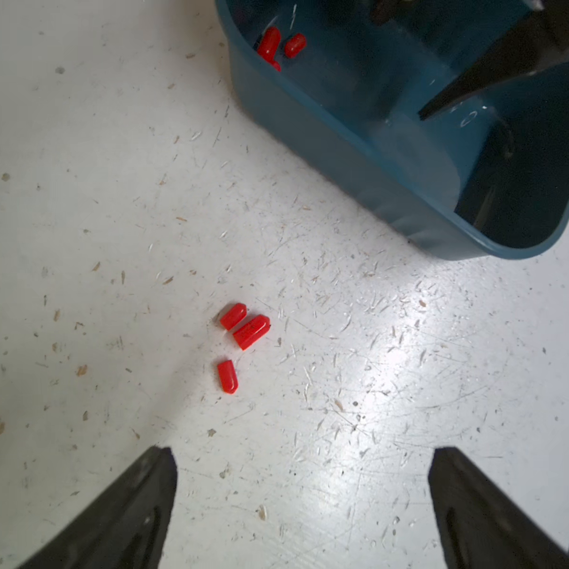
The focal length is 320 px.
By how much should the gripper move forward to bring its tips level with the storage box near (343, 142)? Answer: 5.0 inches or so.
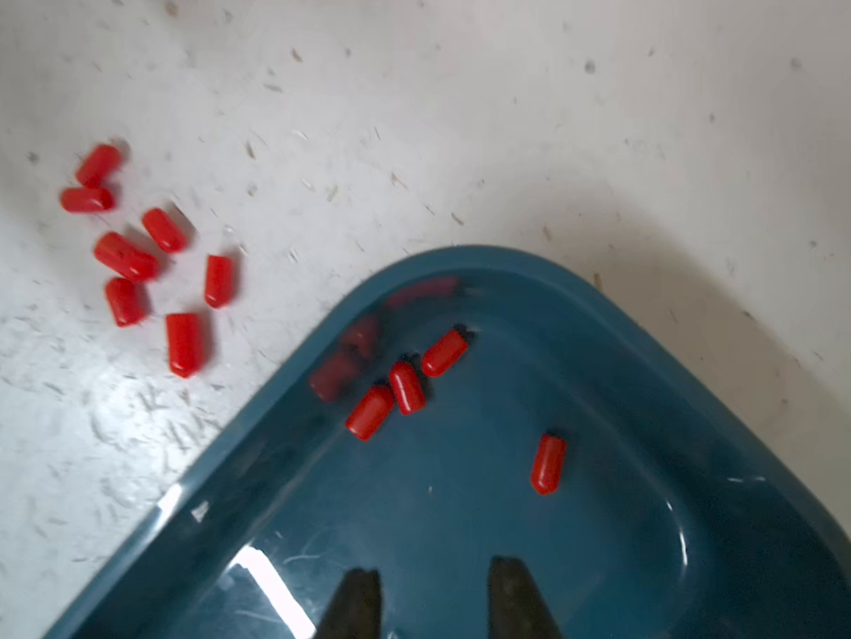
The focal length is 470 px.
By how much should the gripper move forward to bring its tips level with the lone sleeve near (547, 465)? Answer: 2.9 inches or so.
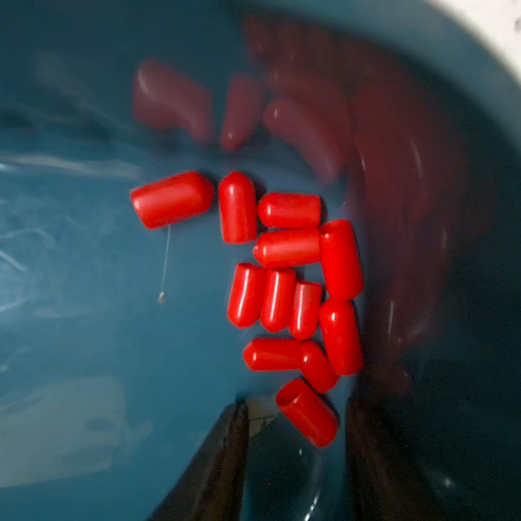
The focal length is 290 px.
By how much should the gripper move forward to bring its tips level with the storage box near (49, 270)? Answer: 0.3 inches or so.
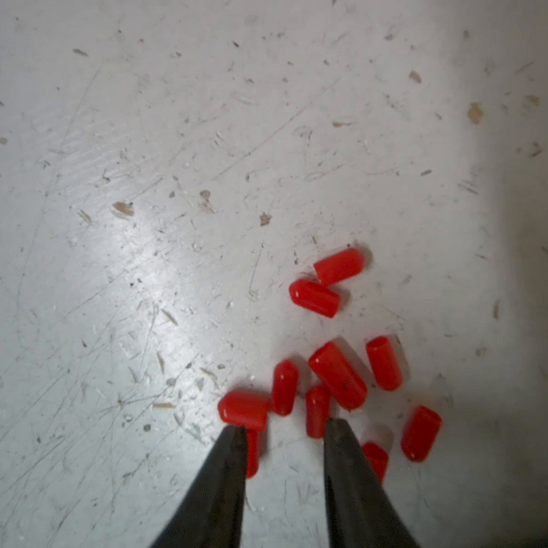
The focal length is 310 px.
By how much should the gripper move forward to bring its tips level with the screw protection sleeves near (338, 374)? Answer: 0.8 inches or so.
